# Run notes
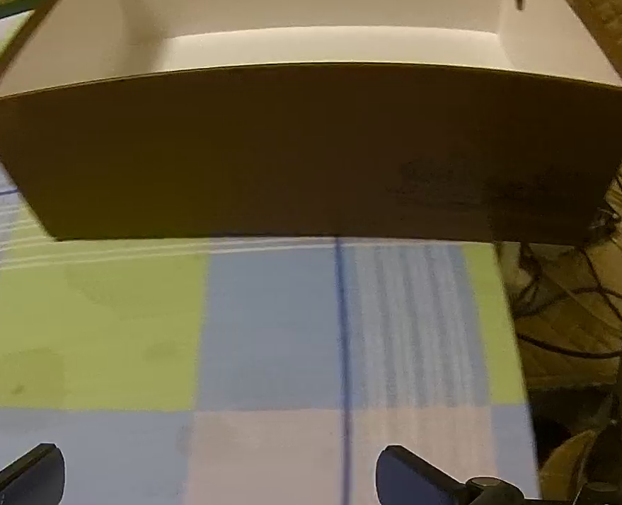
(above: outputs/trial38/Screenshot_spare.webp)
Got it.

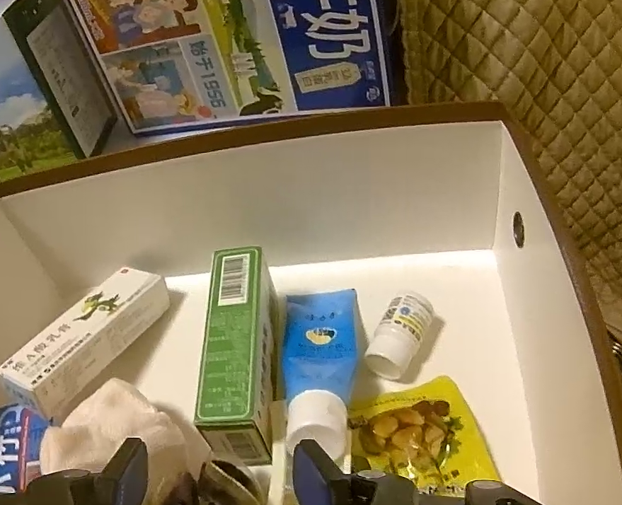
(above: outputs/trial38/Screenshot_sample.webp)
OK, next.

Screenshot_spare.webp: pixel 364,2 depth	42.7 cm
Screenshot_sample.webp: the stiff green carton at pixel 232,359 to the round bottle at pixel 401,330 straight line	9.7 cm
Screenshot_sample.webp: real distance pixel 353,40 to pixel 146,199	23.9 cm
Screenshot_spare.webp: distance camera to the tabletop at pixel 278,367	26.1 cm
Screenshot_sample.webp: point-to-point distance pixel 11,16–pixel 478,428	47.9 cm
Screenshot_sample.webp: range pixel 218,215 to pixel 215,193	2.0 cm
